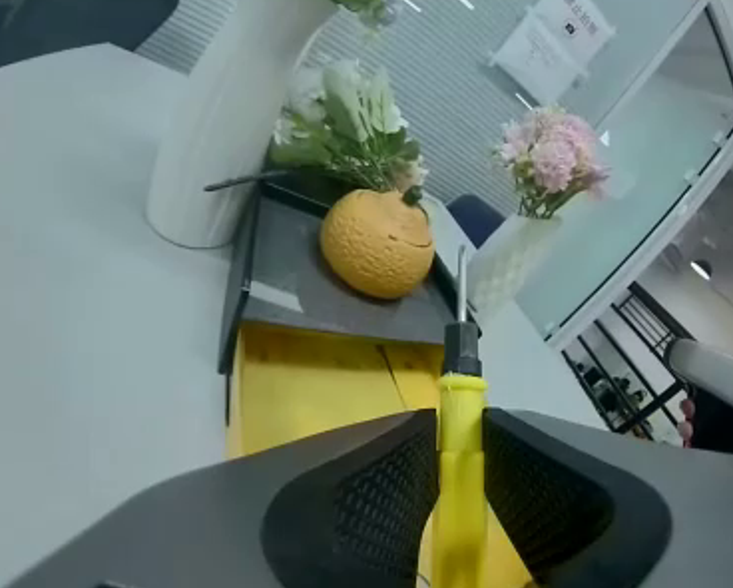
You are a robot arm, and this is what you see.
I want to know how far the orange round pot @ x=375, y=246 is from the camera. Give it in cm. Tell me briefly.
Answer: The camera is separated from the orange round pot @ x=375, y=246 by 21.7 cm.
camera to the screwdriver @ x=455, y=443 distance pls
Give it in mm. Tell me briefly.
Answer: Seen from the camera, the screwdriver @ x=455, y=443 lies at a depth of 104 mm.
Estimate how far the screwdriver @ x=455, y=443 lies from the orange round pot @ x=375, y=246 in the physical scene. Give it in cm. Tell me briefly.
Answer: Measured point to point, the orange round pot @ x=375, y=246 and the screwdriver @ x=455, y=443 are 14.7 cm apart.
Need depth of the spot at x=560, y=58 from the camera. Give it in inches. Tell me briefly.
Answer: The range from the camera to the spot at x=560, y=58 is 29.9 in.
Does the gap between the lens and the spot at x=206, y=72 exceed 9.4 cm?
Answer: Yes.
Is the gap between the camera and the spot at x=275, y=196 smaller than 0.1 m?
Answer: No.
